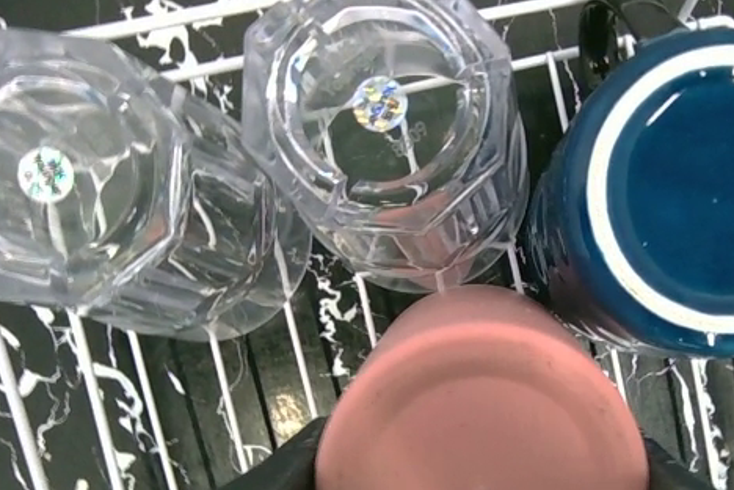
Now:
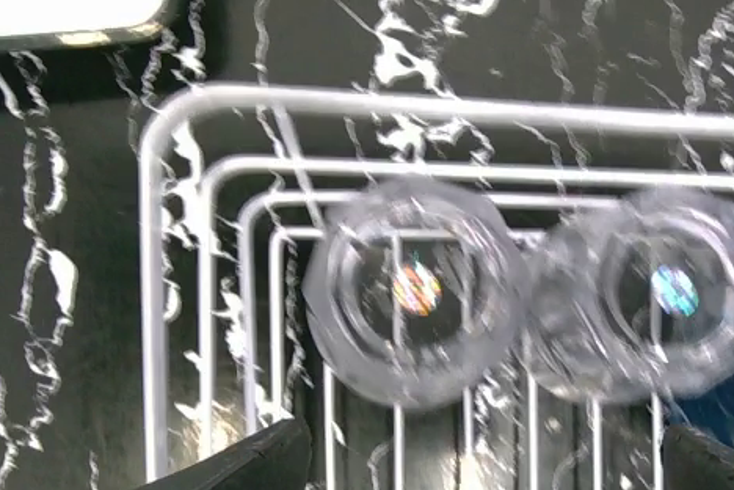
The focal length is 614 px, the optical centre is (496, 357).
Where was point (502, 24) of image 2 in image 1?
out of view
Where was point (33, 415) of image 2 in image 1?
out of view
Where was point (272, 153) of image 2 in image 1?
hidden
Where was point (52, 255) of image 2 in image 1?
out of view
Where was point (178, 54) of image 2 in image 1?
out of view
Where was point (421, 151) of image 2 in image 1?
[192, 54]
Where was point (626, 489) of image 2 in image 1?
hidden
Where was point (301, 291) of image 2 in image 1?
hidden
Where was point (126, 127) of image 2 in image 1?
out of view
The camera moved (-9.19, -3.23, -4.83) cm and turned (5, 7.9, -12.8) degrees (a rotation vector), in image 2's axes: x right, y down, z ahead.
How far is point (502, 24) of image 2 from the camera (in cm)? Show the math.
Match in image 1: out of view, so can't triangulate
Depth by eye ≈ 29.1 cm
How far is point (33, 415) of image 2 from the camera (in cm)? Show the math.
Match in image 1: out of view, so can't triangulate
Depth by eye ≈ 25.6 cm
